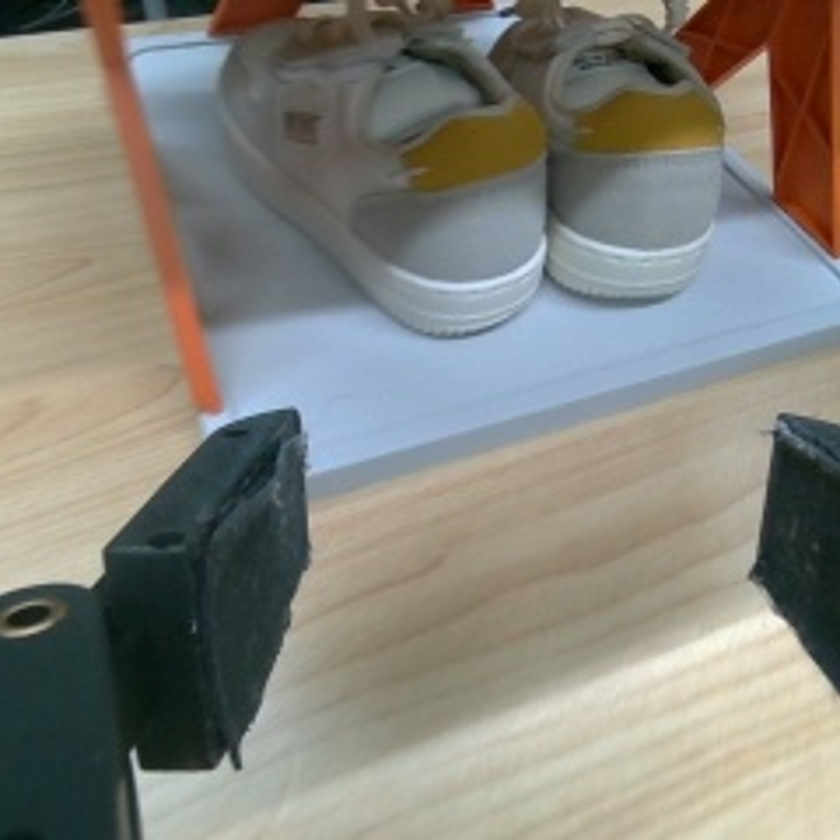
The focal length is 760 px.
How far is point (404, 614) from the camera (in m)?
0.196
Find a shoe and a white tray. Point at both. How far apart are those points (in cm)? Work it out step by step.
Shoe: pixel (383, 131), depth: about 22.0 cm
White tray: pixel (407, 400), depth: about 22.9 cm
Offset across the image: about 7.8 cm
Depth offset = 22.9 - 22.0 = 0.9 cm
Total distance = sqrt(offset across the image^2 + depth offset^2) = sqrt(7.8^2 + 0.9^2) = 7.9 cm
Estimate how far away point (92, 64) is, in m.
0.348
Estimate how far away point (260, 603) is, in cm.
8.0
